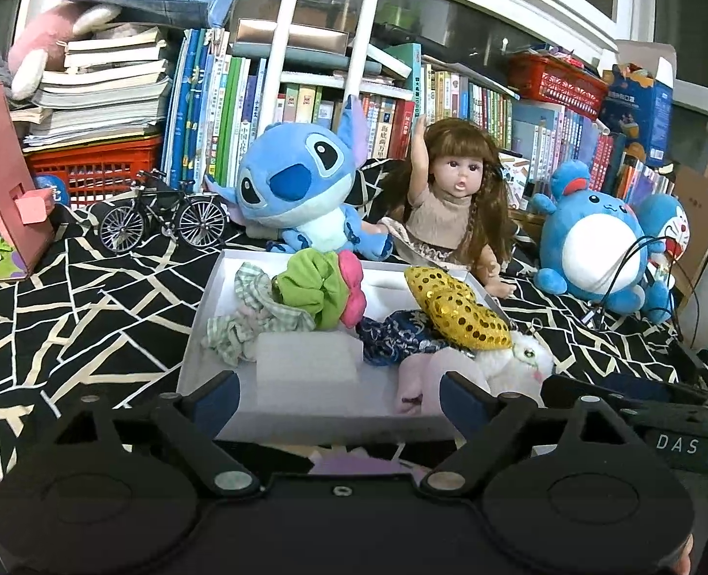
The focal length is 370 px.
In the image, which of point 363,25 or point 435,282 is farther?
point 363,25

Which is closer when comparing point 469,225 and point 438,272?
point 438,272

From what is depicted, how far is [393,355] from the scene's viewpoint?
0.30 m

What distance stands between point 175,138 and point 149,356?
316 mm

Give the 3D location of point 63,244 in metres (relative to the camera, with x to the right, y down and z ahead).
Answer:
(-0.402, -0.061, 0.383)

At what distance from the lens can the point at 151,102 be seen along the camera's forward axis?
1.198 ft

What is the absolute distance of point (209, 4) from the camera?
31.9 cm

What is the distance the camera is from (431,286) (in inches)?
12.74

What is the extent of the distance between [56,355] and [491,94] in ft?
2.42

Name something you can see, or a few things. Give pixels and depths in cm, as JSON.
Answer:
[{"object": "blue plush", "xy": [296, 186], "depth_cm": 38.7}, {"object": "black patterned cloth", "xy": [101, 312], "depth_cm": 29.0}, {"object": "white box", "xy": [208, 322], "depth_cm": 26.8}]

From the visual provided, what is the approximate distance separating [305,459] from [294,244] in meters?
0.28

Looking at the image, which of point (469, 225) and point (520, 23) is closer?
point (469, 225)

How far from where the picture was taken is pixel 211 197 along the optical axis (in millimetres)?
444

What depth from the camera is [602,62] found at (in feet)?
2.04

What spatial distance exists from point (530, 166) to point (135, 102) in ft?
2.15

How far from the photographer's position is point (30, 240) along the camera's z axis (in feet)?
1.03

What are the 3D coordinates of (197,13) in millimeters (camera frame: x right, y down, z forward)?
(-195, -351, 332)

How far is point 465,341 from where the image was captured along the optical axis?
0.28 meters
